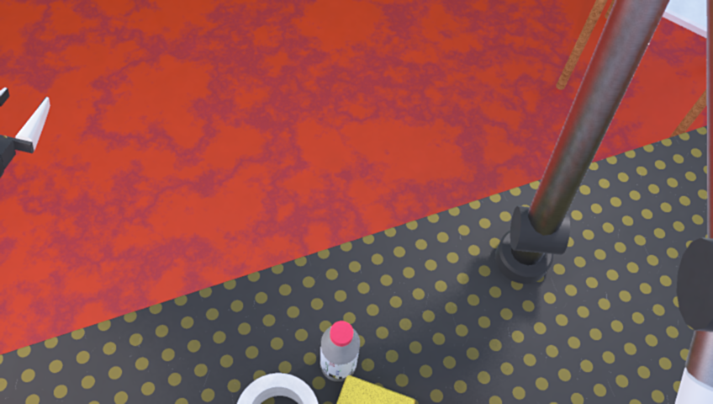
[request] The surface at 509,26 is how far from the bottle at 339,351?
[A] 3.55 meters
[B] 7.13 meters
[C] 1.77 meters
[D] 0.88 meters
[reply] C
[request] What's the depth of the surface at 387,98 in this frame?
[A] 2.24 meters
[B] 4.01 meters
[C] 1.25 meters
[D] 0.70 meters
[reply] A
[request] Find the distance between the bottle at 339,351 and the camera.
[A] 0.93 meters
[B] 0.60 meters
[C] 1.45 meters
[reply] A
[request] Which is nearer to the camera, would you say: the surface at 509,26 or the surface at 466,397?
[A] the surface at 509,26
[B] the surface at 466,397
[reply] B
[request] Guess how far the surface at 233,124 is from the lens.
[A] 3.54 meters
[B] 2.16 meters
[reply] B
